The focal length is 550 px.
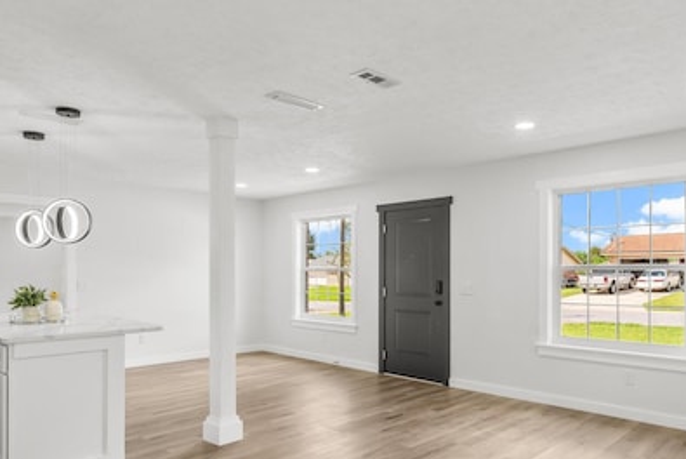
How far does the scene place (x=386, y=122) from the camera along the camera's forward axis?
441 cm

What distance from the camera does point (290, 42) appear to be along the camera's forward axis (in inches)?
117

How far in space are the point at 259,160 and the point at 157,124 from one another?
57.8 inches

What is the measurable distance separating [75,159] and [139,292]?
2295 millimetres

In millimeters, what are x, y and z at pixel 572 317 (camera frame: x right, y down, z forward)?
(2265, 867, 5173)

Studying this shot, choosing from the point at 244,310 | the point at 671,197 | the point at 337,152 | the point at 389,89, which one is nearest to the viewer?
the point at 389,89

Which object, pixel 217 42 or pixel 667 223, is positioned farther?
pixel 667 223

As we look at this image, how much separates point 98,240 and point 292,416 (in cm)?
400

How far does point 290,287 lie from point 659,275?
17.4 ft

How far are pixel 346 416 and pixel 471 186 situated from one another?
2812 mm

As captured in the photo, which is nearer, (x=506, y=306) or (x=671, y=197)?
(x=671, y=197)

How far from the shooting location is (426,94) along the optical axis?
372 cm

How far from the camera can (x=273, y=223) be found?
29.1 ft

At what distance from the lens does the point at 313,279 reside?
8369mm

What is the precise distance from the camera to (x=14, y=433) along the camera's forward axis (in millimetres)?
3346

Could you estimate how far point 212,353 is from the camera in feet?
14.0

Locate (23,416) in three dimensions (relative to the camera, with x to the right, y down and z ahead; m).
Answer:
(-1.91, 1.13, 3.39)

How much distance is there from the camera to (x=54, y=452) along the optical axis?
11.4ft

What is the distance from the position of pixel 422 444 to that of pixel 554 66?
9.11 feet

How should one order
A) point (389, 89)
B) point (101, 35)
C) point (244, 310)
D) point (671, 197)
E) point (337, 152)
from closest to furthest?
point (101, 35) → point (389, 89) → point (671, 197) → point (337, 152) → point (244, 310)

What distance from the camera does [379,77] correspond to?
135 inches

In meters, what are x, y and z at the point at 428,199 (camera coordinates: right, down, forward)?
(1.02, -0.35, 6.46)

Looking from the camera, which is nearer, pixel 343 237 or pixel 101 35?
pixel 101 35
